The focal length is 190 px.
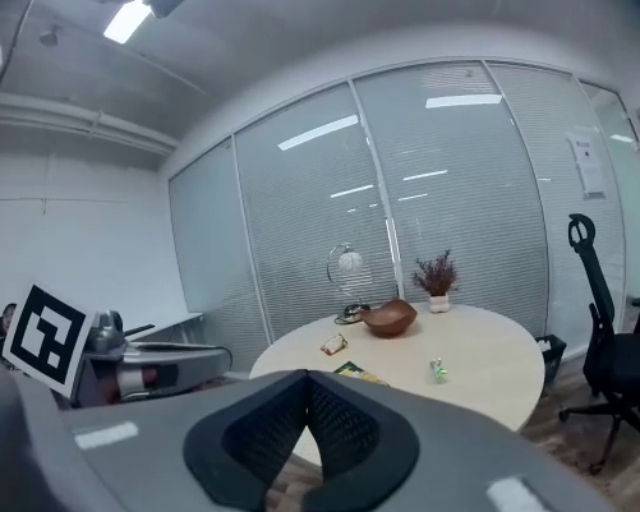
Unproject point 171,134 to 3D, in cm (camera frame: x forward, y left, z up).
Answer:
(185.5, 180.7, 157.7)

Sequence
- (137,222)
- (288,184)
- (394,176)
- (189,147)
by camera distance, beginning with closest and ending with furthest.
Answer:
(394,176), (288,184), (137,222), (189,147)

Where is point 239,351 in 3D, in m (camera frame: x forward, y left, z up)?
(1.636, 0.780, -0.921)

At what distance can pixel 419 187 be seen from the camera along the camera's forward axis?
112.8 cm

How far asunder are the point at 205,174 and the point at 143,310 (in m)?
1.497

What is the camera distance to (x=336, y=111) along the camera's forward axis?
1.276 m

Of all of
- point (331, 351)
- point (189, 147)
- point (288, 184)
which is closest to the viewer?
point (331, 351)

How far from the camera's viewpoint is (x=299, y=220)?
1399 mm

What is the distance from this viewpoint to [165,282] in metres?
1.717

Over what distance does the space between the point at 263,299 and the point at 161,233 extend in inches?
58.75

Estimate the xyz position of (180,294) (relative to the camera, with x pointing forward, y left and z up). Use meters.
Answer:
(1.843, 1.570, -0.404)

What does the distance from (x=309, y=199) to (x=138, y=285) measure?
1.852 m

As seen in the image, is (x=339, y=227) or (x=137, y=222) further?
(x=137, y=222)

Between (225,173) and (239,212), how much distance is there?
430mm

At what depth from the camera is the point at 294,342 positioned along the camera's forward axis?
793 mm

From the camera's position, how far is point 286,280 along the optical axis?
57.08 inches

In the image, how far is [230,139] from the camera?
1571 millimetres

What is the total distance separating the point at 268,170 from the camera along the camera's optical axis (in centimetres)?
146.0

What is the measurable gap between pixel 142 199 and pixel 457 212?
2.907 metres

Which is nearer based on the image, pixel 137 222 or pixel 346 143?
pixel 346 143

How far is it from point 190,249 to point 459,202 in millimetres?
2326

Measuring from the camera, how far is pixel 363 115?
120.8cm
